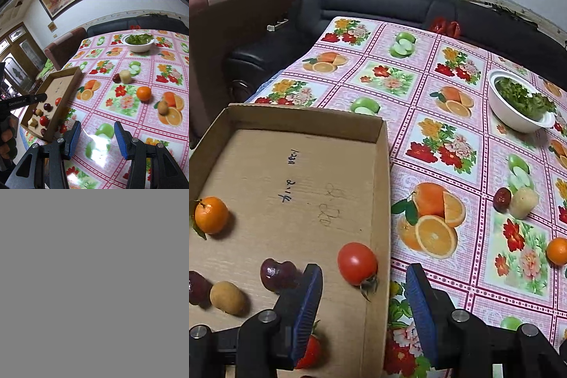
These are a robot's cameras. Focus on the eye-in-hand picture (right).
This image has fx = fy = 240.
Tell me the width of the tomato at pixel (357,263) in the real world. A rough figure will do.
31 millimeters

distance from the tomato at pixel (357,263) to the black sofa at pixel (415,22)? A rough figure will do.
1459 millimeters

